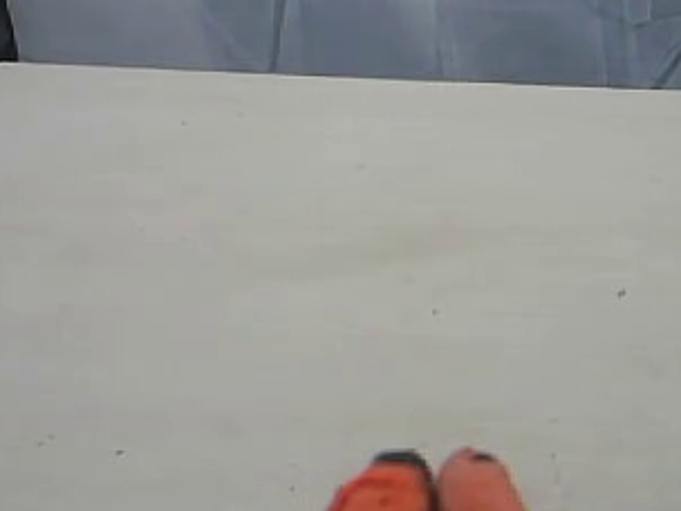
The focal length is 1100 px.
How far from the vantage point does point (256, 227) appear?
1.750 ft

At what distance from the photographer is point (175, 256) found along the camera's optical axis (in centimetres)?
51.0

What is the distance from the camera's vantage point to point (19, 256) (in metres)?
0.513

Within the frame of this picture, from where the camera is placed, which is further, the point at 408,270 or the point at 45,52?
the point at 45,52

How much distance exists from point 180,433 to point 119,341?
6.5 cm

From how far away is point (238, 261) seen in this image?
1.660 feet

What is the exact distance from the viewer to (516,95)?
0.667 m

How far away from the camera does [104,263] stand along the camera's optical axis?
1.660ft

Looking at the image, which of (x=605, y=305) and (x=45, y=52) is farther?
(x=45, y=52)

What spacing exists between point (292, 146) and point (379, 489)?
0.509 metres

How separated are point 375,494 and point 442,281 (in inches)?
15.23

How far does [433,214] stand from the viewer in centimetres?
54.2

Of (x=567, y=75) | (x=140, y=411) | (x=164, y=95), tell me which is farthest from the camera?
(x=567, y=75)

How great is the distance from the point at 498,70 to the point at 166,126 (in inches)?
11.35

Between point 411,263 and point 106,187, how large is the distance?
0.168 metres

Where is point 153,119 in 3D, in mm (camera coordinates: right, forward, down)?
(-106, 639, -77)

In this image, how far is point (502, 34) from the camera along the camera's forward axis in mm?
797

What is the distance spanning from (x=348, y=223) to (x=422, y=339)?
0.101 metres

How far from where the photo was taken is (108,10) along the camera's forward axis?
799 mm

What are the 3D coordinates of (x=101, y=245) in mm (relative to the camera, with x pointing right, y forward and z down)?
(-110, 521, -5)

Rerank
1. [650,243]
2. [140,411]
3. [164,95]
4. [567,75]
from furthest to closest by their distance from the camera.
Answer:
1. [567,75]
2. [164,95]
3. [650,243]
4. [140,411]

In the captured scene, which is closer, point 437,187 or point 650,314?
point 650,314

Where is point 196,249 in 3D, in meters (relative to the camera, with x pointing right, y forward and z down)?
(-0.066, 0.516, -0.003)
